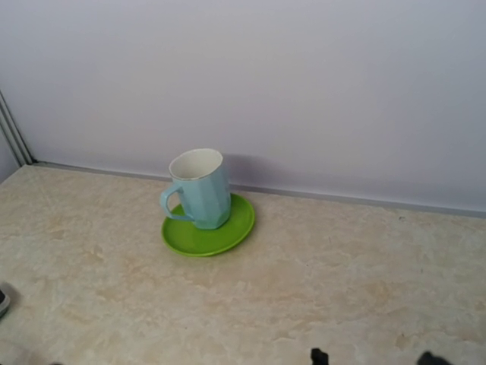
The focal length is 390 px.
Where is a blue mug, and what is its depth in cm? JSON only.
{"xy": [206, 198], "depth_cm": 56.1}
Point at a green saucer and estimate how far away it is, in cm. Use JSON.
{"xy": [186, 239], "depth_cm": 60.3}
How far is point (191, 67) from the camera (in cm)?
62.1
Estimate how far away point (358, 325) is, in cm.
43.5
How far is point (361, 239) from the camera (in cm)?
54.9
